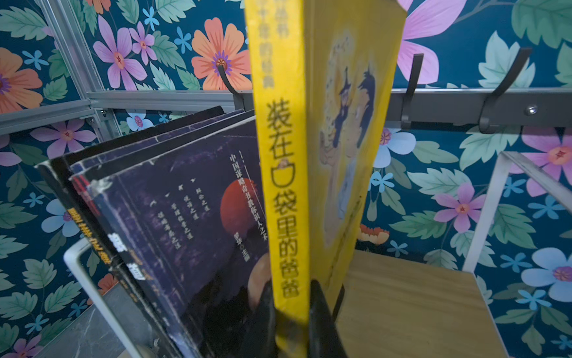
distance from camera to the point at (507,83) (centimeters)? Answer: 18.7
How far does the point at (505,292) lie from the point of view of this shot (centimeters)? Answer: 34.4
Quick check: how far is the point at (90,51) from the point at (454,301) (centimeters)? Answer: 74.2
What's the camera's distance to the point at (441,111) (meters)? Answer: 0.239
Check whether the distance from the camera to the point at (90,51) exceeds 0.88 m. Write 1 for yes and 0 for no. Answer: 0
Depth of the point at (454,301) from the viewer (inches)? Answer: 9.8
